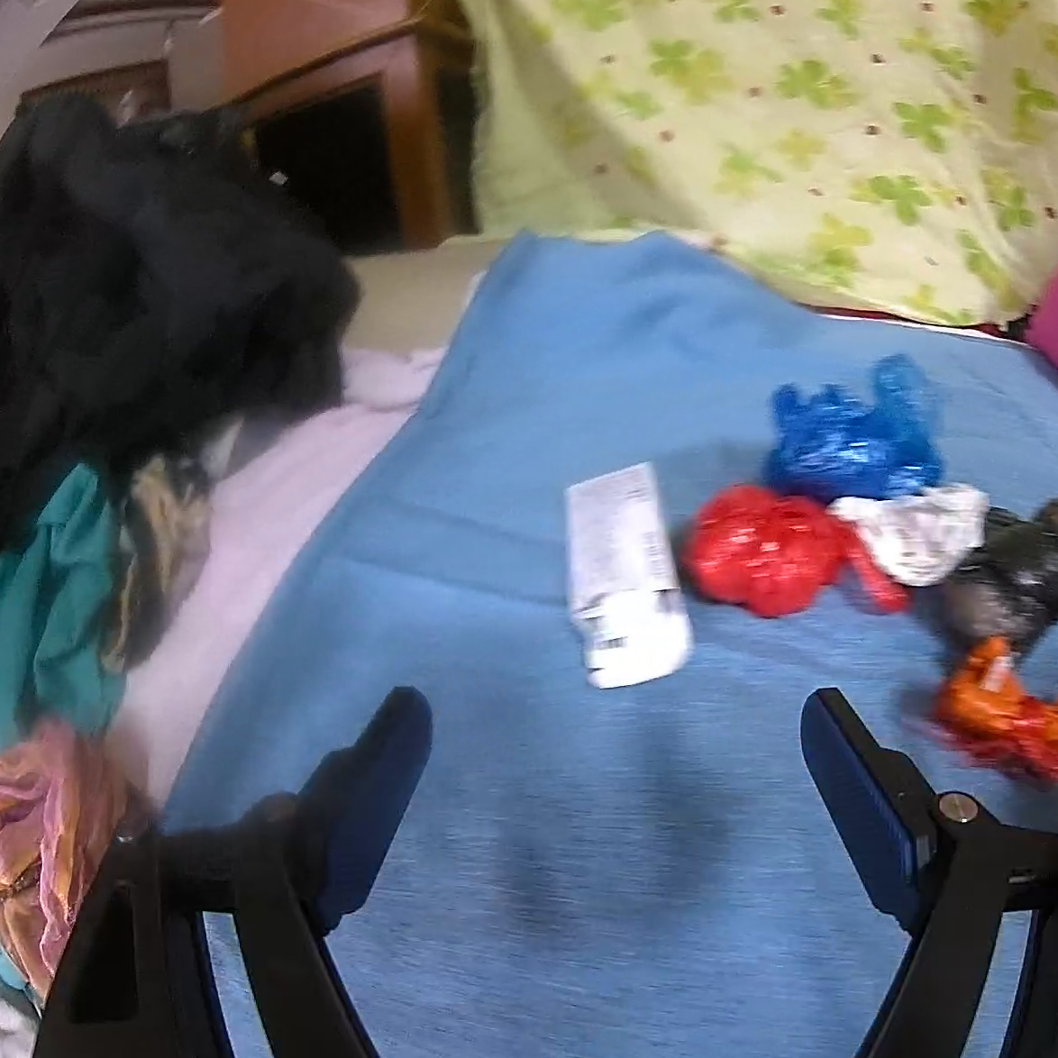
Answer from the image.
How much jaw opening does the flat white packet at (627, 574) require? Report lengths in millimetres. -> 47
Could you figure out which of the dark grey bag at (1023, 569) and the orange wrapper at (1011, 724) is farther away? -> dark grey bag
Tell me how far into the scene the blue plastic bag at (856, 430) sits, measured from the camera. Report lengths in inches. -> 10.3
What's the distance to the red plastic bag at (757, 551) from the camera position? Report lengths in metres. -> 0.234
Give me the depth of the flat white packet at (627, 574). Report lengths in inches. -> 9.2
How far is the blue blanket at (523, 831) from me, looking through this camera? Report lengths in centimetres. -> 18.2
